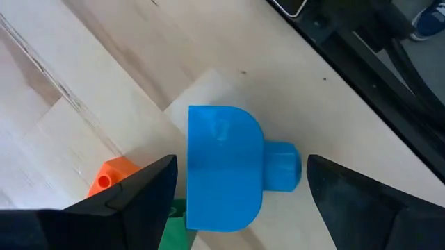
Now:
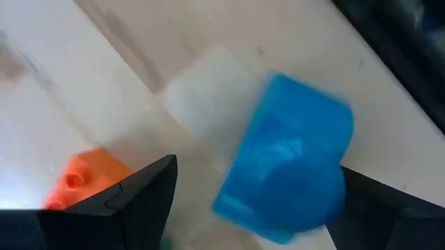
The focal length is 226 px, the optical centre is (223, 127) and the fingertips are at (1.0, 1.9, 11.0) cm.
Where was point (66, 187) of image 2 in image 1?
[98, 186]
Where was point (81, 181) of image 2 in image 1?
[109, 181]
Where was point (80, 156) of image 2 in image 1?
[107, 162]
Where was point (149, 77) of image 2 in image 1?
[158, 97]
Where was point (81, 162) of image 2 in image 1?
[108, 166]
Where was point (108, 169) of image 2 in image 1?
[128, 171]
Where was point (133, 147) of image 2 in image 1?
[146, 153]
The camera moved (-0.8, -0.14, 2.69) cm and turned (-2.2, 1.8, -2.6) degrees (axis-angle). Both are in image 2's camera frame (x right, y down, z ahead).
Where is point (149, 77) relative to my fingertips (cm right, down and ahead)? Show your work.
Match in image 1: (158, 97)
Lens distortion: small
Corrected for the turn = (158, 97) rotated by (2.2, -1.8, 2.6) degrees = (151, 85)
Disparity in y = 85 - 77 = 8 px, too small to triangulate
Depth ≈ 11.2 cm
Right of the camera = (x - centre x) * depth / focal length = (149 - 223) * 11.2 / 226 = -3.7 cm
Down from the camera = (y - centre y) * depth / focal length = (77 - 127) * 11.2 / 226 = -2.5 cm
From the fingertips = (right, down, depth) - fingertips = (-3.7, -2.5, 11.2) - (1.0, 1.9, 11.0) = (-4.7, -4.4, 0.2) cm
Between the fingers? no
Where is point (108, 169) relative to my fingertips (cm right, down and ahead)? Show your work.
Match in image 1: (128, 171)
Lens distortion: small
Corrected for the turn = (128, 171) rotated by (2.2, -1.8, 2.6) degrees = (118, 158)
Disparity in y = 158 - 169 = -11 px
Pixels from centre = 158 - 127 = 31 px
Depth = (focal length * move down - pixels from centre * move ahead) / disparity = (226 * (-0.14) - 31 * 2.69) / (-11) = (-31.64 - 83.39) / (-11) = -115.03 / (-11) = 10.5 cm
Right of the camera = (x - centre x) * depth / focal length = (108 - 223) * 10.5 / 226 = -5.3 cm
Down from the camera = (y - centre y) * depth / focal length = (169 - 127) * 10.5 / 226 = 2.0 cm
From the fingertips = (right, down, depth) - fingertips = (-5.3, 2.0, 10.5) - (1.0, 1.9, 11.0) = (-6.3, 0.1, -0.5) cm
Between the fingers? no
